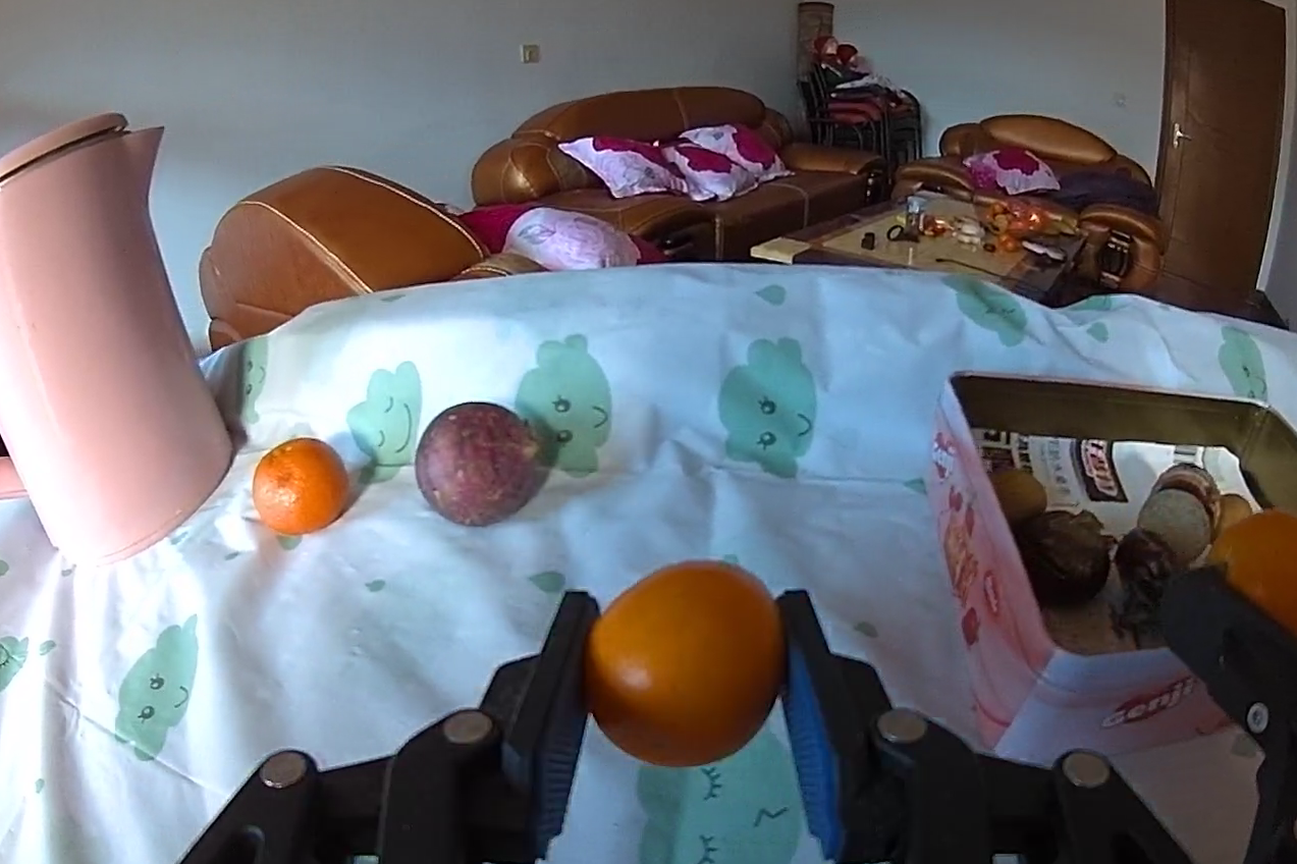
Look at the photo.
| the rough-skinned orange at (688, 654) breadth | 33 millimeters. |
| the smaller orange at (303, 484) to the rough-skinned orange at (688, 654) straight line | 212 millimeters. |
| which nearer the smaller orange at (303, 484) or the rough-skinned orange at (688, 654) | The rough-skinned orange. |
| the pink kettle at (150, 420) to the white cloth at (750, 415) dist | 303 millimeters. |
